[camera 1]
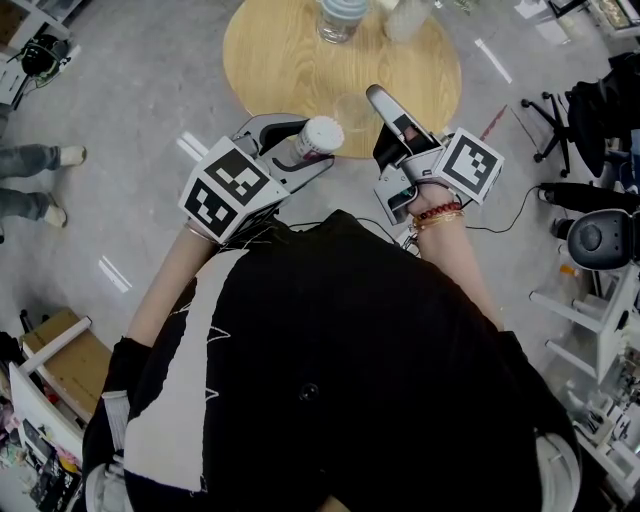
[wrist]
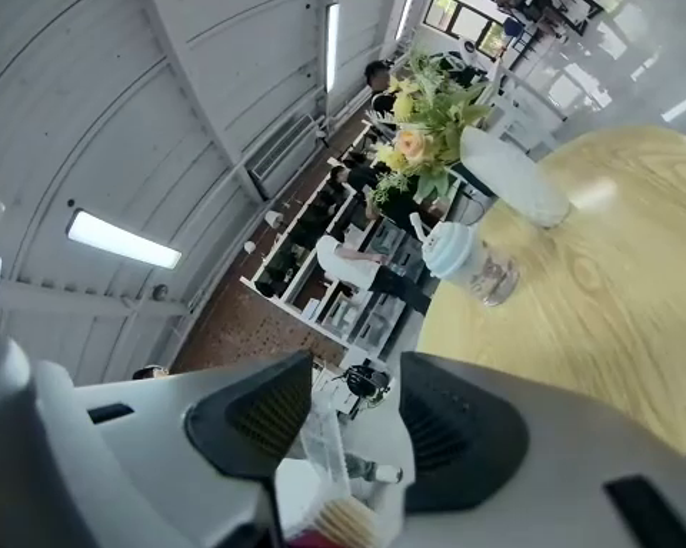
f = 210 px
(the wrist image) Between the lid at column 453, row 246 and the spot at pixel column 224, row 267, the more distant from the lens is the spot at pixel column 224, row 267.
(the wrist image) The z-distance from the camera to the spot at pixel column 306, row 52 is six feet.
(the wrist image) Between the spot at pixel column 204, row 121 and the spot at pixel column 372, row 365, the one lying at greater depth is the spot at pixel column 372, row 365.
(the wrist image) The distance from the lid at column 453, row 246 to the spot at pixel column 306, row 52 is eleven feet.
